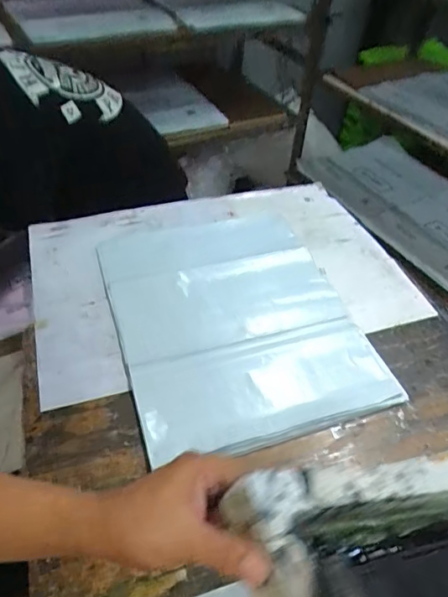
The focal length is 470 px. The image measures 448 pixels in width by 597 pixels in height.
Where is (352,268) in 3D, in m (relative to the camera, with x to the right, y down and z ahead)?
(0.264, -0.061, 0.960)

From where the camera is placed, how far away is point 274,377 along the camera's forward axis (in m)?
0.751

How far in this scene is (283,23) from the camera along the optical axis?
1.595 m

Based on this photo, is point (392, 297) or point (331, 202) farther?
point (331, 202)

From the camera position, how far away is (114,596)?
538mm

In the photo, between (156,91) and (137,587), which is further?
(156,91)

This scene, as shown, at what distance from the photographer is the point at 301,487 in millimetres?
357

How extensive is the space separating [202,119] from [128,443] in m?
1.487

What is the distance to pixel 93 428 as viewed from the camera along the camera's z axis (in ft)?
2.247

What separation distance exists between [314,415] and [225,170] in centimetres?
134.7

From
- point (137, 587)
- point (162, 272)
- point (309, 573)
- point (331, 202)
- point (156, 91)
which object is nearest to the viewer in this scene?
point (309, 573)

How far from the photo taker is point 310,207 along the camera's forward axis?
1.073 meters

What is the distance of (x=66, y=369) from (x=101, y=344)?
0.071 meters

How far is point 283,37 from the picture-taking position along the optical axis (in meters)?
1.640

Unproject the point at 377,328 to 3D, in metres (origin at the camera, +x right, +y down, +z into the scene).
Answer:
(0.279, 0.054, 0.853)

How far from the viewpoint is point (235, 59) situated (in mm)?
1863

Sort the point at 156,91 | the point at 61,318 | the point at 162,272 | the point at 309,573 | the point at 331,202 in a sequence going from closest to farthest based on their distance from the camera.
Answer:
1. the point at 309,573
2. the point at 61,318
3. the point at 162,272
4. the point at 331,202
5. the point at 156,91

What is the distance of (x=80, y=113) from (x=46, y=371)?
0.554 metres

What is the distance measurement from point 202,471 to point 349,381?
0.454 metres

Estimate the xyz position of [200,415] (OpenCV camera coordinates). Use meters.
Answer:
(-0.036, 0.175, 0.701)

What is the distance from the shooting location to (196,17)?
1.651m

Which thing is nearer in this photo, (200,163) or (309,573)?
(309,573)

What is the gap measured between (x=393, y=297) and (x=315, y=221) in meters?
0.243
